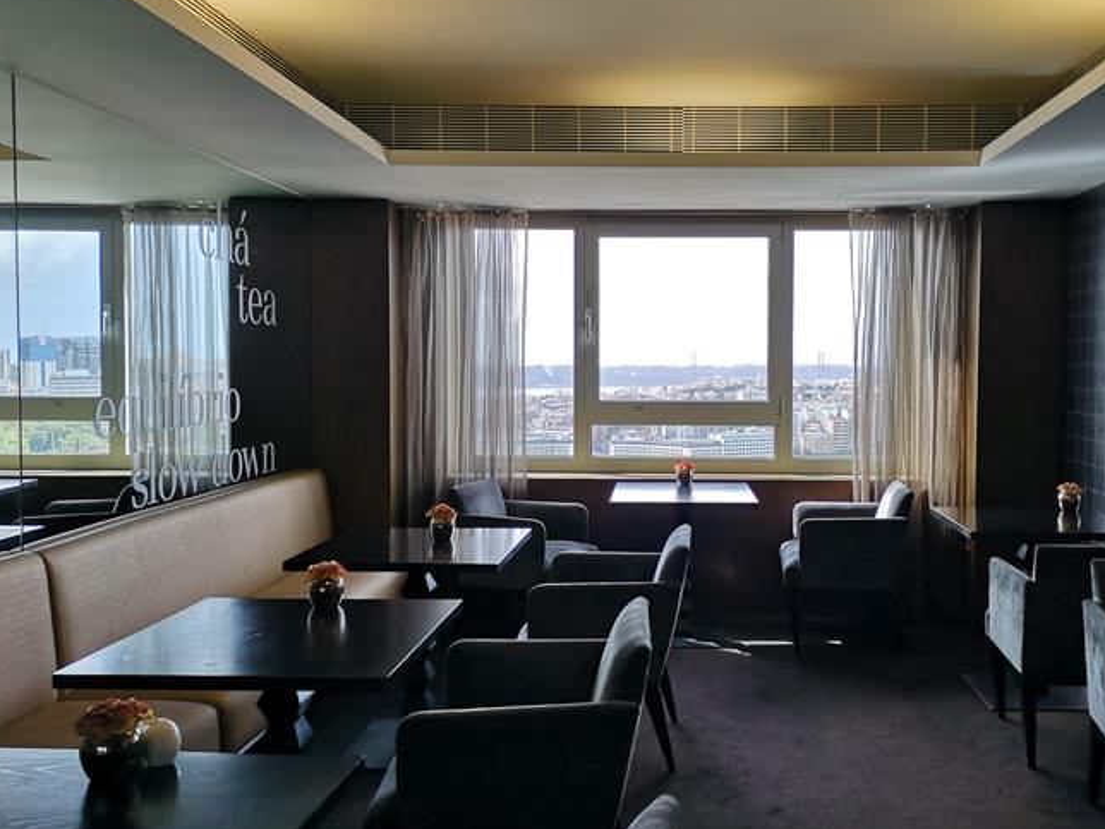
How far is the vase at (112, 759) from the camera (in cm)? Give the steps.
Edge pixels: (78, 758), (146, 758)
Actual size ≈ 11.2 cm
Size in pixels = 146 − 78 = 68 px
Focal length ≈ 1070 px
Depth = focal length × actual size / size in pixels = 1070 × 11.2 / 68 = 176.2 cm
